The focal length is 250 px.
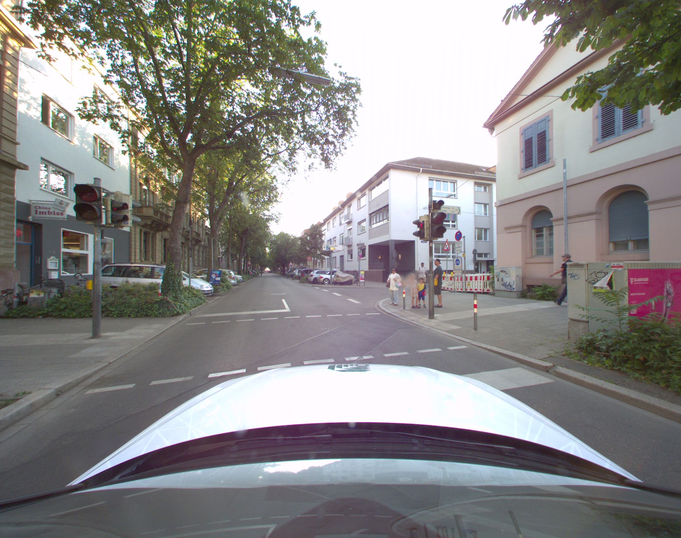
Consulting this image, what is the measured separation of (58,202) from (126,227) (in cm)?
832

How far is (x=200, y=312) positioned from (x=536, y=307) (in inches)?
464

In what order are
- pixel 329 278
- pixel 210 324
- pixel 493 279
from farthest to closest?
1. pixel 329 278
2. pixel 493 279
3. pixel 210 324

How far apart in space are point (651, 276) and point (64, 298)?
1441 cm

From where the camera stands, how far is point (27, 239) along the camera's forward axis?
11.1 m

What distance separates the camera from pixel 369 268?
2830cm

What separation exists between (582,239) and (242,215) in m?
27.3

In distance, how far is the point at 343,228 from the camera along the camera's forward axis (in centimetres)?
3775

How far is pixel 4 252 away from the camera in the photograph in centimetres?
897

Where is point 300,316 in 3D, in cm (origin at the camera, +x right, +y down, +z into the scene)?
(-142, 153, 804)

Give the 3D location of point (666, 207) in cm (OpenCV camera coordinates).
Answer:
(925, -171, 733)

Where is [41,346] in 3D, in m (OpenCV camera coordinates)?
(-5.77, 1.49, 4.84)

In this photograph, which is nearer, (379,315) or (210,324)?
(210,324)

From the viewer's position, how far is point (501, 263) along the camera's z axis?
12.5 metres

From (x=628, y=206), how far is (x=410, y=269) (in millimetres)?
16764

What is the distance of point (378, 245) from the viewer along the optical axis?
93.3ft

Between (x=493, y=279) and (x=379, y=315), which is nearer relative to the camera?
(x=379, y=315)

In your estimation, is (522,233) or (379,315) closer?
(379,315)

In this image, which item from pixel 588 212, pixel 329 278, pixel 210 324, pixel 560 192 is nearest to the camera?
pixel 210 324

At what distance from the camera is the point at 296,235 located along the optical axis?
63276 millimetres

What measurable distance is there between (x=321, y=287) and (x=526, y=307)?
49.3 feet

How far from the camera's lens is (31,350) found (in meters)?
4.57

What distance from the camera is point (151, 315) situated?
778cm
